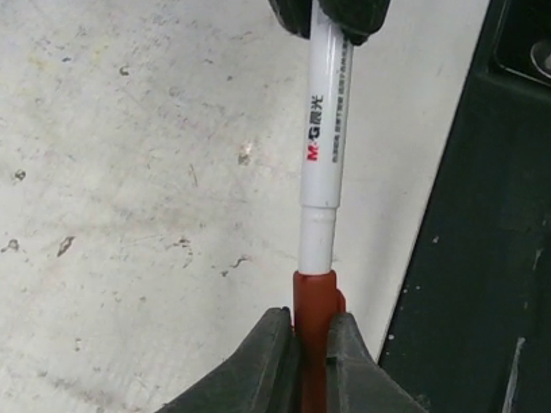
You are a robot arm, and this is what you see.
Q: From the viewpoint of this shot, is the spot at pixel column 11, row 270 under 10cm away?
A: No.
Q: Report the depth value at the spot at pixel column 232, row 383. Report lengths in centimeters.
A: Approx. 9.4cm.
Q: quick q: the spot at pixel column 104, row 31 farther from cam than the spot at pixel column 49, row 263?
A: Yes.
